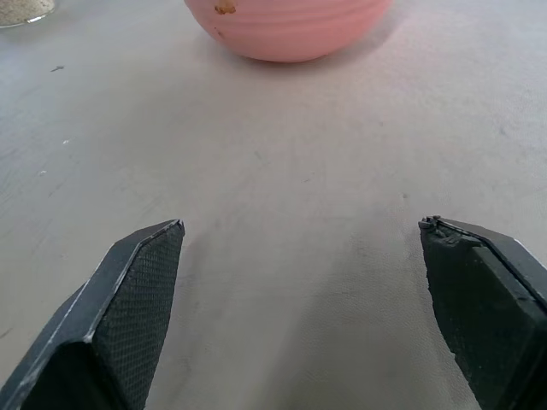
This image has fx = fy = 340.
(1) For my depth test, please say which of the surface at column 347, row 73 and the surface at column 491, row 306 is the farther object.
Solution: The surface at column 347, row 73
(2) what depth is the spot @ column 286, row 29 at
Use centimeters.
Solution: 15.8cm
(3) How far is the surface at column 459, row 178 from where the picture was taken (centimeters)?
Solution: 12.3cm
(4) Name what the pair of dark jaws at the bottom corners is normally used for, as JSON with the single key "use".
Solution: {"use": "gripping and holding objects"}
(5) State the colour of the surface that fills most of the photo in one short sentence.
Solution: The surface is light grey.
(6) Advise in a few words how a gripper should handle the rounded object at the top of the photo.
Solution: Grip gently and keep it upright.
